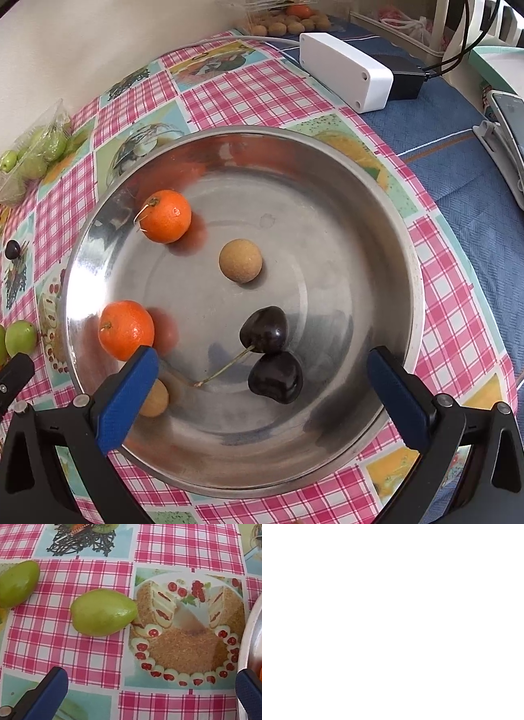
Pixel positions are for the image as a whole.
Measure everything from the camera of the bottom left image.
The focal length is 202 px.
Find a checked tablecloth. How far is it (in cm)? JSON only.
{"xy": [179, 532], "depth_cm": 22.4}
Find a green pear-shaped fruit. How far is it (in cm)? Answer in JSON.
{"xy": [103, 612], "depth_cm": 15.2}
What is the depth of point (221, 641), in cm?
18.3
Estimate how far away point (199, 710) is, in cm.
16.0
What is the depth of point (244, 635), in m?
0.151
